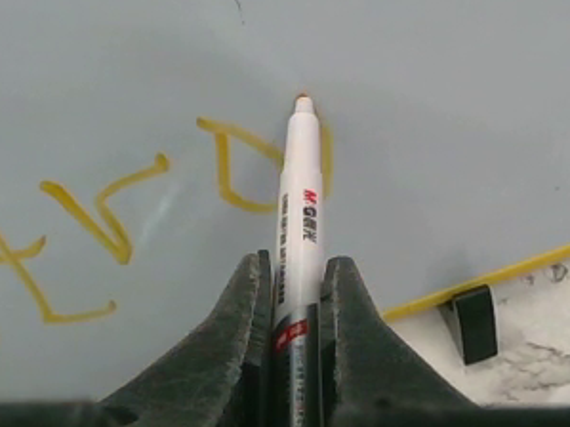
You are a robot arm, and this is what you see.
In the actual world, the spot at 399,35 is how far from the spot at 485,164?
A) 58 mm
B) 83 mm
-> A
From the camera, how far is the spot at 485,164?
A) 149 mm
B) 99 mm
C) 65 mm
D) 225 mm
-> D
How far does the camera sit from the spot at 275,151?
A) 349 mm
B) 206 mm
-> B
